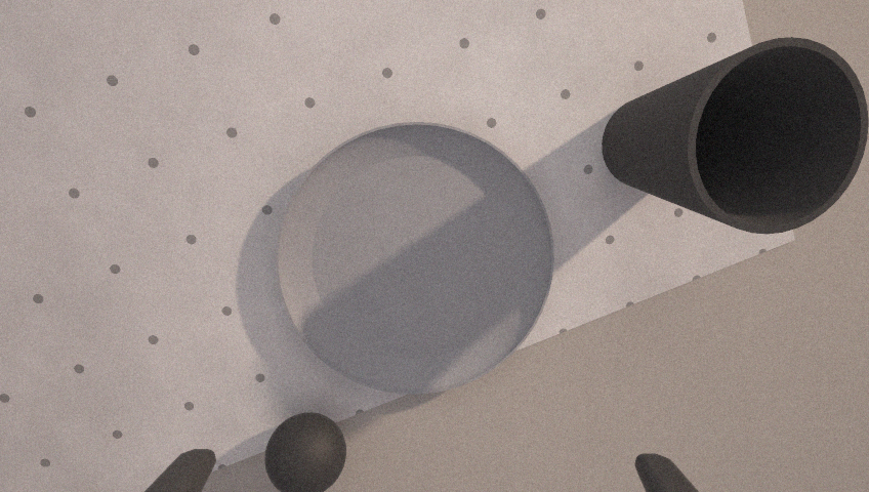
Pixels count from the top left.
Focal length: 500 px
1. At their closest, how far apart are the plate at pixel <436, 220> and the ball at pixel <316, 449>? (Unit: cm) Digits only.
2.4
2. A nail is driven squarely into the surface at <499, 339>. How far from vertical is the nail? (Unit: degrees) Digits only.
26
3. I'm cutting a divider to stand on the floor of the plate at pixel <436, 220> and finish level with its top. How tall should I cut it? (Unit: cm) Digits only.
1.0
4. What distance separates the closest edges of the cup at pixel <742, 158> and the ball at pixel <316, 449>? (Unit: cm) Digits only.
20.0
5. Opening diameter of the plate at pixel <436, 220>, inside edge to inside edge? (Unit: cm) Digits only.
14.4
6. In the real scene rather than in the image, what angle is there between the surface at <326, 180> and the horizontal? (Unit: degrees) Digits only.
25
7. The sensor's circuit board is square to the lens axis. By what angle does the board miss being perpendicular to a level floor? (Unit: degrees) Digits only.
78
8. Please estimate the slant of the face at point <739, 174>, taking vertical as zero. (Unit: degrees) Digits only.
6
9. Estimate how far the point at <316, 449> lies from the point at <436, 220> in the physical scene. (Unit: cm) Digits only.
13.2
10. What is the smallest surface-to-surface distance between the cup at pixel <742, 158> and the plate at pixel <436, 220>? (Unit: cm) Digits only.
4.2
